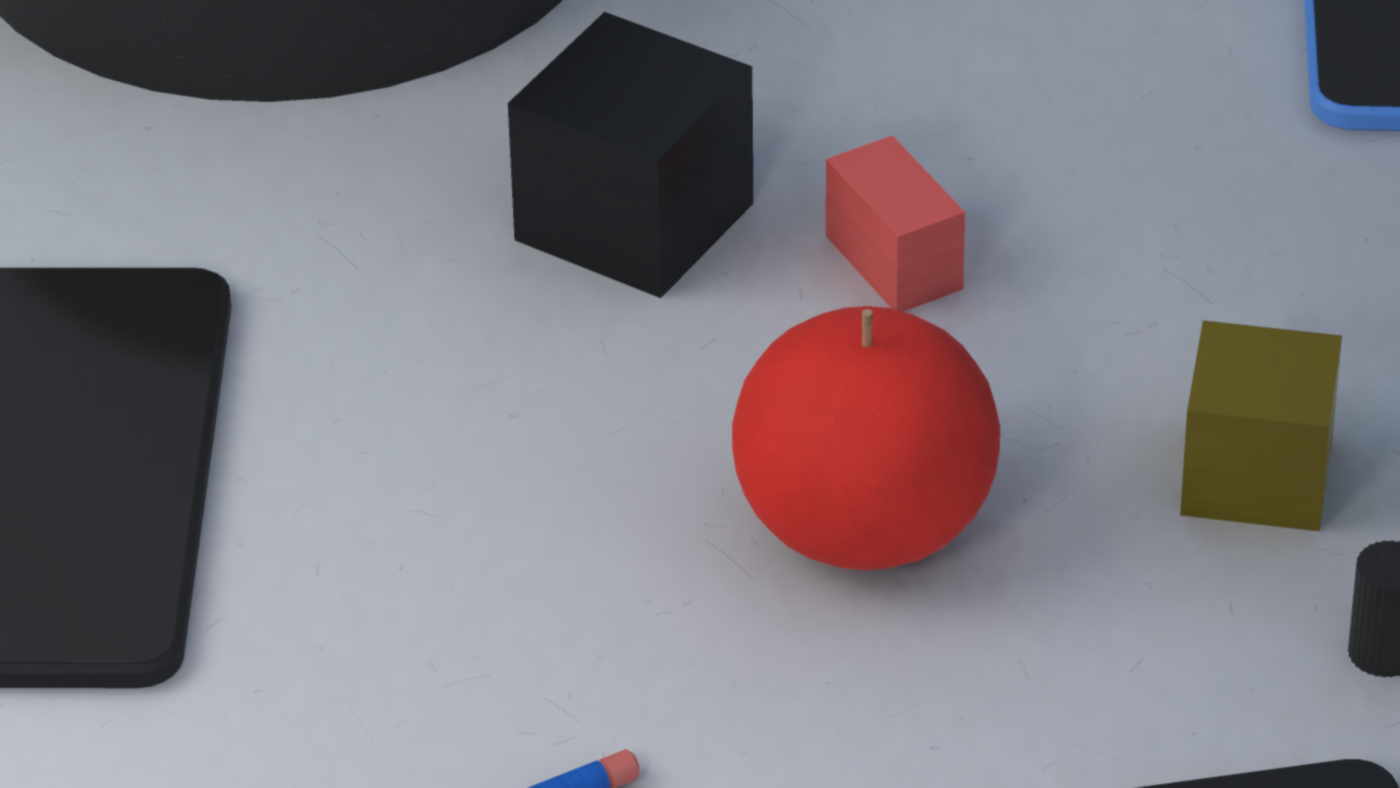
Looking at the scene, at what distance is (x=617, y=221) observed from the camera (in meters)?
1.334

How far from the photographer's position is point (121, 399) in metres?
1.302

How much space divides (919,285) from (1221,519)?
4.45 inches

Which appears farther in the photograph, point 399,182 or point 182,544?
point 399,182

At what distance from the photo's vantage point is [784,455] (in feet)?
4.025

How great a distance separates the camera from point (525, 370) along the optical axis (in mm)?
1321

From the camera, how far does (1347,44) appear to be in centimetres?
140.8

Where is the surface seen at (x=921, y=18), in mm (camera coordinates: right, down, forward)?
(63, -107, 1434)

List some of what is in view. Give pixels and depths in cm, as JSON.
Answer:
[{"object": "block", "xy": [1260, 425], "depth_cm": 125.0}]

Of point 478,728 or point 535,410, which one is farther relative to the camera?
point 535,410

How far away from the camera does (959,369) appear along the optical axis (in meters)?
1.235

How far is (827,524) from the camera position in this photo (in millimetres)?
1228

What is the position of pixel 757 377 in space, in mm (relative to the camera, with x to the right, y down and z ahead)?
(14, -4, 1240)

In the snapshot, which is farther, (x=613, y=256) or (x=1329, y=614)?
(x=613, y=256)

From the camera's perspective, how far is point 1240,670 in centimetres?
123.2

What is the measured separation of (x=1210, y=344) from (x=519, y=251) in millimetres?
200

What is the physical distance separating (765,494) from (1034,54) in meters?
0.234

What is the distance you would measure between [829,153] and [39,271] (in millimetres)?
220
